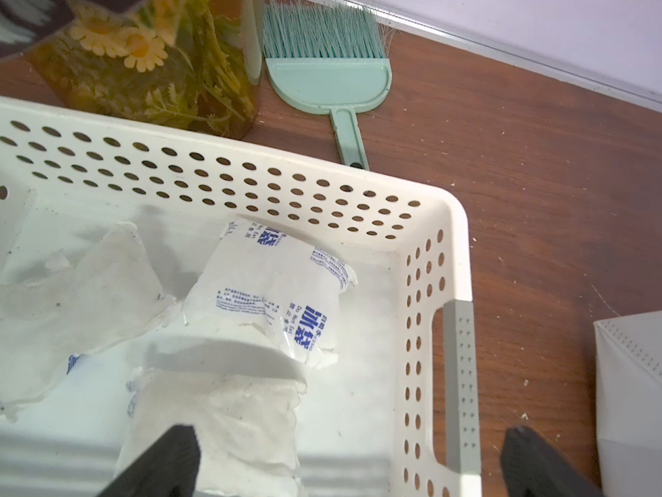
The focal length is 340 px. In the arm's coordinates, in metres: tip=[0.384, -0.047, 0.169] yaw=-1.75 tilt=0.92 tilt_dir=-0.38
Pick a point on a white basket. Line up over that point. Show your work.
White basket: at (0, 180)
Going straight down, the gripper lands at: (296, 417)
Gap right in the picture ~ -0.194 m
Gap up in the picture ~ 0.127 m
Picture right, in the arm's axes = (cos(yaw), sin(yaw)) = (cos(-1.75), sin(-1.75)) = (-0.178, -0.984)
Picture up, in the arm's axes = (-sin(yaw), cos(yaw)) = (0.984, -0.178)
Move = gap right * picture right + gap up * picture up = -0.194 * (-0.178, -0.984) + 0.127 * (0.984, -0.178) = (0.160, 0.168) m
Goal = tip + move = (0.384, -0.047) + (0.160, 0.168) = (0.544, 0.121) m
Length of the move = sqrt(0.160**2 + 0.168**2) = 0.232 m
Lined up before moving (within 0.02 m)? 0.232 >= 0.02, so no
